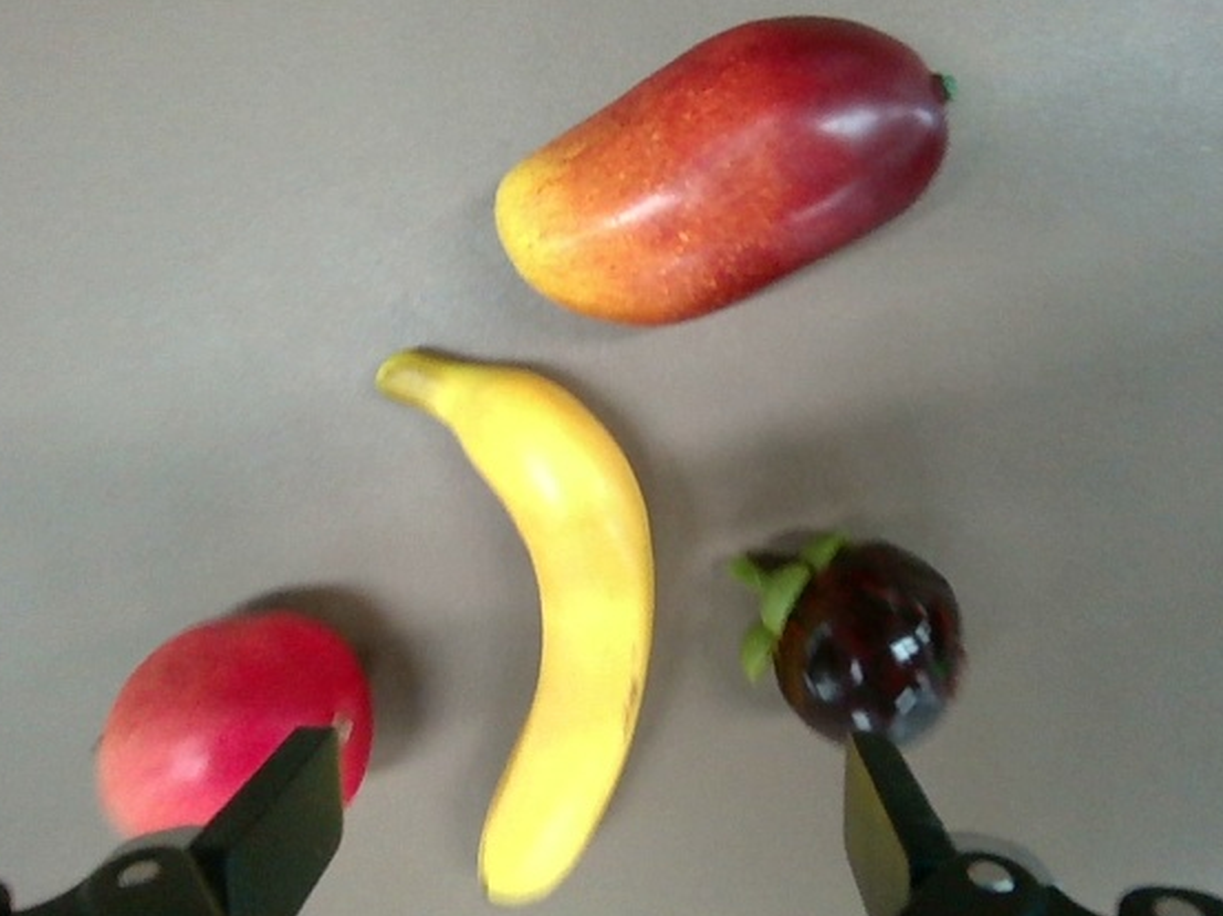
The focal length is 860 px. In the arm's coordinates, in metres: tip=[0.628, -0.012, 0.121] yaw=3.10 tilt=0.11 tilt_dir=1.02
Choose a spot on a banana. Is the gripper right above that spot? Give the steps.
Banana: pixel (573, 600)
Spot straight below the gripper: (628, 602)
Error right in the picture ≈ -0.017 m
Error up in the picture ≈ 0.000 m
Picture right, in the arm's axes = (cos(yaw), sin(yaw)) = (cos(3.10), sin(3.10)) = (-0.999, 0.042)
Picture up, in the arm's axes = (-sin(yaw), cos(yaw)) = (-0.042, -0.999)
Move = error right × picture right + error up × picture up = -0.017 × (-0.999, 0.042) + 0.000 × (-0.042, -0.999) = (0.017, -0.001) m
Goal = tip + move = (0.628, -0.012) + (0.017, -0.001) = (0.645, -0.013) m
Length of the move = √(0.017² + (-0.001)²) = 0.017 m
Lined up (within 0.02 m)? 0.017 < 0.02, so yes
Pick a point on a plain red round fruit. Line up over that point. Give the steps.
Plain red round fruit: pixel (231, 720)
Spot straight below the gripper: (628, 602)
Error right in the picture ≈ -0.113 m
Error up in the picture ≈ -0.027 m
Picture right, in the arm's axes = (cos(yaw), sin(yaw)) = (cos(3.10), sin(3.10)) = (-0.999, 0.042)
Picture up, in the arm's axes = (-sin(yaw), cos(yaw)) = (-0.042, -0.999)
Move = error right × picture right + error up × picture up = -0.113 × (-0.999, 0.042) + (-0.027) × (-0.042, -0.999) = (0.114, 0.022) m
Goal = tip + move = (0.628, -0.012) + (0.114, 0.022) = (0.742, 0.010) m
Length of the move = √(0.114² + 0.022²) = 0.116 m
Lined up before the move (within 0.02 m)? 0.116 ≥ 0.02, so no
